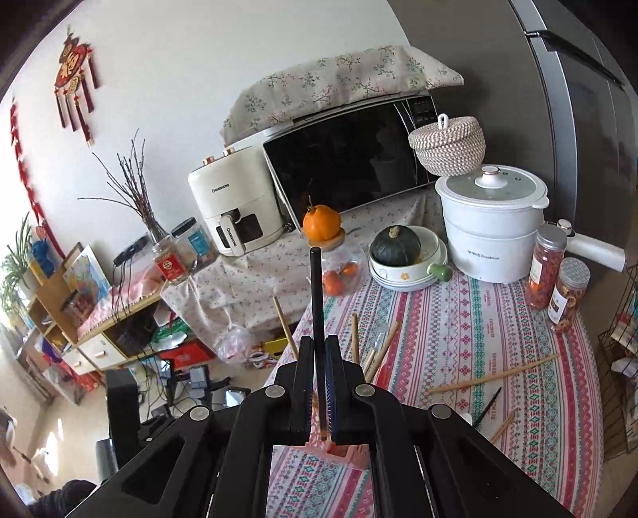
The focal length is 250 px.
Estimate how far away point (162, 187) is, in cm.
76.7
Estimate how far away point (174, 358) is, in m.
0.924
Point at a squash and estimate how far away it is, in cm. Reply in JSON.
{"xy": [395, 245], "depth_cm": 45.8}
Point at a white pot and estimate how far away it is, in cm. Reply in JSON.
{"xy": [493, 207], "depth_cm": 30.4}
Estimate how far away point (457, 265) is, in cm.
45.6
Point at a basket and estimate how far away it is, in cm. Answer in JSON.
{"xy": [448, 146], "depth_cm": 36.9}
